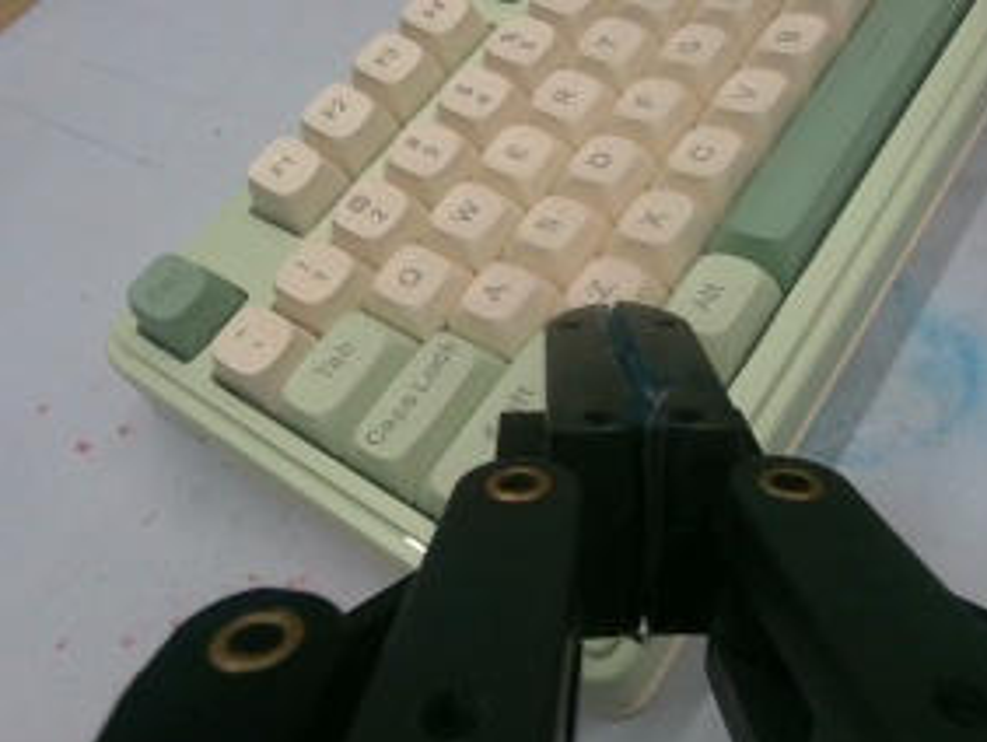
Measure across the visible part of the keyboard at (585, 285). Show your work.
True size ≈ 15.7 cm
Edge pixels: (131, 285), (887, 285)
Size in the image = 887 - 131 = 756 px
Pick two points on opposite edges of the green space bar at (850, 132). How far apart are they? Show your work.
True size ≈ 1.7 cm
Edge pixels: (806, 103), (876, 150)
Size in the image = √((876 - 806)² + (150 - 103)²) = 84 px
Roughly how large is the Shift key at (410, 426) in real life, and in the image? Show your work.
True size ≈ 3.0 cm
Edge pixels: (374, 477), (470, 343)
Size in the image = √((470 - 374)² + (477 - 343)²) = 165 px
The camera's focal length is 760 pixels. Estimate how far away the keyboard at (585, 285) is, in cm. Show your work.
Distance = focal length · true size / size in the image = 760 · 15.7 / 756 = 15.8 cm
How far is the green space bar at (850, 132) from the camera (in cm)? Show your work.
Distance = focal length · true size / size in the image = 760 · 1.7 / 84 = 15.4 cm
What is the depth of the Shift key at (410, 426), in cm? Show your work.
Distance = focal length · true size / size in the image = 760 · 3.0 / 165 = 13.8 cm
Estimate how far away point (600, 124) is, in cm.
17.0
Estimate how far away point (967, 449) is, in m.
0.142
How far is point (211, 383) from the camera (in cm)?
15.8
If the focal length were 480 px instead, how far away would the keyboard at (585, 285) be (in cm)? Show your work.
Distance = focal length · true size / size in the image = 480 · 15.7 / 756 = 10.0 cm
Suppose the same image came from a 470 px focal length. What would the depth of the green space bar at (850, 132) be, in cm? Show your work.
Distance = focal length · true size / size in the image = 470 · 1.7 / 84 = 9.5 cm
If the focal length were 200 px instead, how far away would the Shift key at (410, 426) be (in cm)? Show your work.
Distance = focal length · true size / size in the image = 200 · 3.0 / 165 = 3.6 cm
